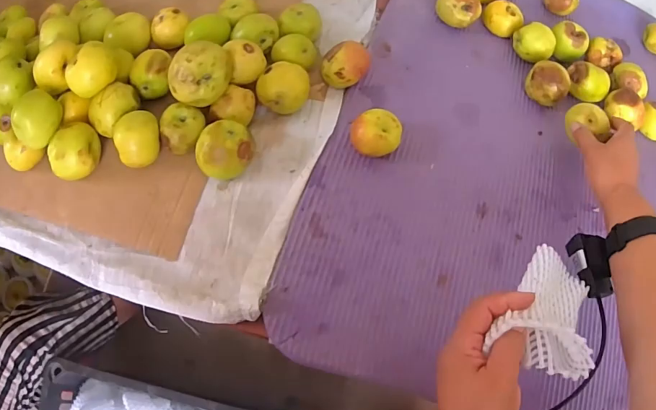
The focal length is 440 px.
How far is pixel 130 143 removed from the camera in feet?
1.515

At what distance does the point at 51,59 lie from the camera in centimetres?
44.0

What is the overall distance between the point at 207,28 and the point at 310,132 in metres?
0.201

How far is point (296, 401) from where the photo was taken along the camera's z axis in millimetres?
766

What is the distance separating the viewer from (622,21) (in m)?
0.671

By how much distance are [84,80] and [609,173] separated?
1.932 feet

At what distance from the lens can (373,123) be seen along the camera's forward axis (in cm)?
47.5

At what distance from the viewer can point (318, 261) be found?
447 mm

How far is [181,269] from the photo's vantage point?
0.448 meters

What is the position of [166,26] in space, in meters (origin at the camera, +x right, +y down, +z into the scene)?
(-0.229, -0.244, 0.544)

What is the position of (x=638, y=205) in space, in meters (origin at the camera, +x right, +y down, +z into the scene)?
(0.307, -0.008, 0.365)

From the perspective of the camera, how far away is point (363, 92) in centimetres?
54.9

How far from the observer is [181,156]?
1.640 ft

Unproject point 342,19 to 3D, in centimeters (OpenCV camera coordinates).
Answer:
(1.1, -27.2, 61.3)
